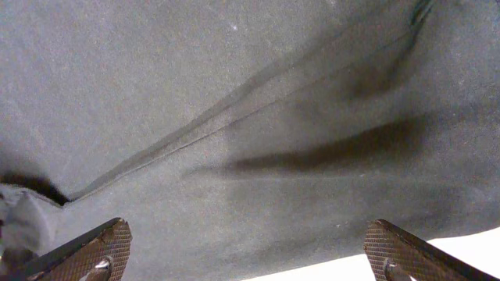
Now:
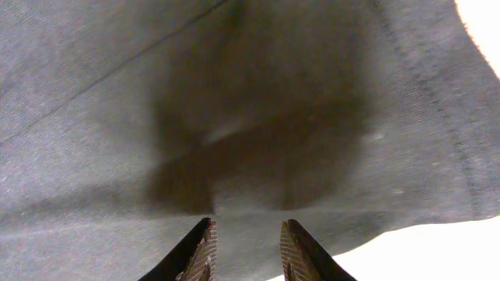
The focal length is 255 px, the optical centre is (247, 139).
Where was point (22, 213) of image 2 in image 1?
[232, 165]
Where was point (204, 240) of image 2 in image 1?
on the gripper
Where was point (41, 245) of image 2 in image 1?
[236, 190]
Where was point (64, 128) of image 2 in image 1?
[278, 112]
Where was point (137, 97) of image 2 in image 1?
[330, 95]
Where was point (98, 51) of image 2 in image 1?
[313, 67]
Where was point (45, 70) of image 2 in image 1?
[278, 77]
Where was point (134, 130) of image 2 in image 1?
[323, 116]
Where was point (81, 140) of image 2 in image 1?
[286, 120]
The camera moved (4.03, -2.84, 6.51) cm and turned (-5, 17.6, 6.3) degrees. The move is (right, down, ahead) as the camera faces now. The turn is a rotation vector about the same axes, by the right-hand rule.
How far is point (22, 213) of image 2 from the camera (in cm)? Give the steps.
In image 1: (232, 165)
Lens distortion: small
Without the rotation = (232, 165) rotated by (5, -17.6, -6.3) degrees = (152, 150)
Disparity in x = 152 - 22 = 130 px
Pixels from centre = 152 - 247 = -95 px
Depth = (focal length * move right - pixels from centre * move ahead) / disparity = (255 * 4.03 - (-95) * 6.51) / 130 = (1027.65 - (-618.45)) / 130 = 1646.1 / 130 = 12.7 cm
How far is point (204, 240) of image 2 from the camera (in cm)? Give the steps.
In image 1: it moves with the camera, so can't triangulate
Depth ~ 7.9 cm
